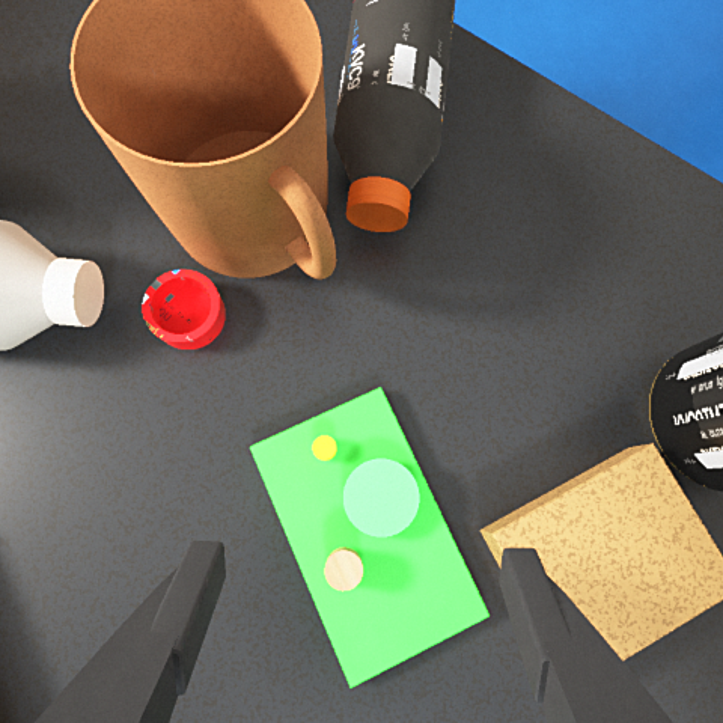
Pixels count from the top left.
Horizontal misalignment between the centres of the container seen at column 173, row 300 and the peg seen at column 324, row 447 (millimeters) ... 97 millimeters
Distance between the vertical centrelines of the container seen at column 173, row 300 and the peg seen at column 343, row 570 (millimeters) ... 143 millimeters
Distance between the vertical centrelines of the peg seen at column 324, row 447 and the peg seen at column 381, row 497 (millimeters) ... 34 millimeters
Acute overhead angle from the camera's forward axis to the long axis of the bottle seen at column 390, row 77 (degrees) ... 3°
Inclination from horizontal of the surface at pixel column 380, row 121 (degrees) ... 29°
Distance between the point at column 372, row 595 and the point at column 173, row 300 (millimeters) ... 171 millimeters
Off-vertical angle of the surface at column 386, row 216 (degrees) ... 0°
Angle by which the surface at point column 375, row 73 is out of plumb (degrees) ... 71°
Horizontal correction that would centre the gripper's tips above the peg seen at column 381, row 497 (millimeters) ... 20 millimeters
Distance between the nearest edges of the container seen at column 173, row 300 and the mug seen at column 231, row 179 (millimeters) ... 7 millimeters
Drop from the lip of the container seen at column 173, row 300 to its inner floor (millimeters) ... 12 millimeters
